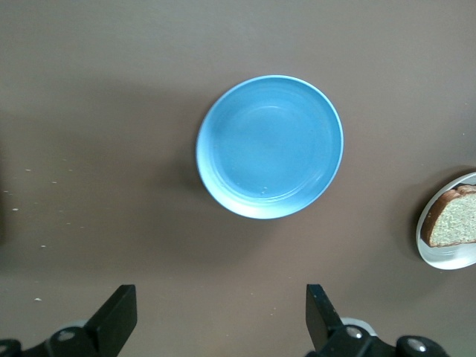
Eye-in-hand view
Looking at the image, is the blue plate near (270, 141) situated on the gripper's left or right?
Answer:
I'm going with right.
Would a 500 millimeters advance of the TCP along its approach vector fall short of the blue plate near (270, 141)? (yes/no)
Answer:
No
As the gripper's camera sees it, which way, up or down, to aim at the blue plate near (270, 141)?
Answer:
That's a move up.
